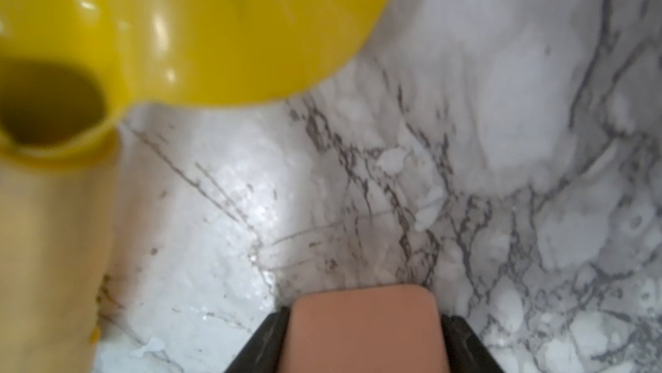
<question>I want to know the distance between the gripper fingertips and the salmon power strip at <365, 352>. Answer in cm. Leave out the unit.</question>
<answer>1.6</answer>
